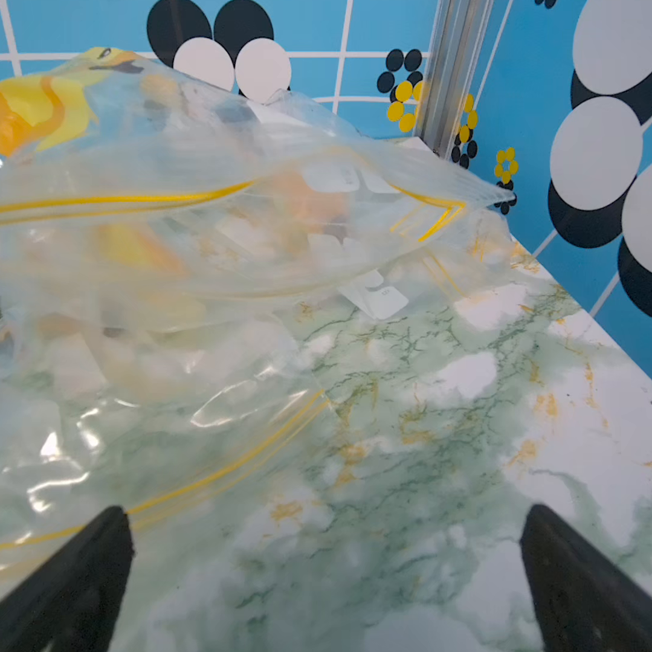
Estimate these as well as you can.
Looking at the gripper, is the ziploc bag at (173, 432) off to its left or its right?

left

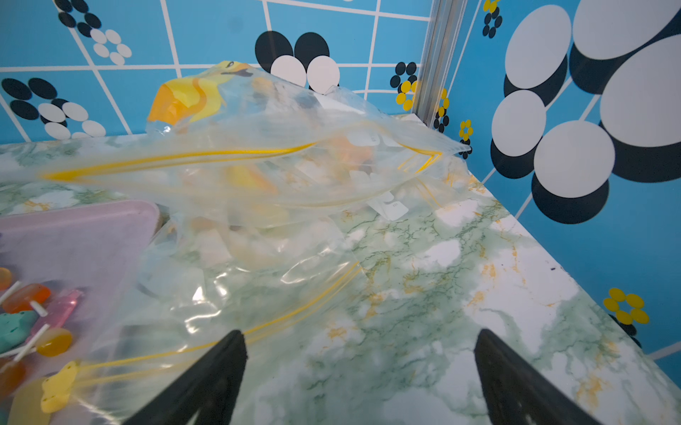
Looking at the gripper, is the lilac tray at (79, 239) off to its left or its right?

left

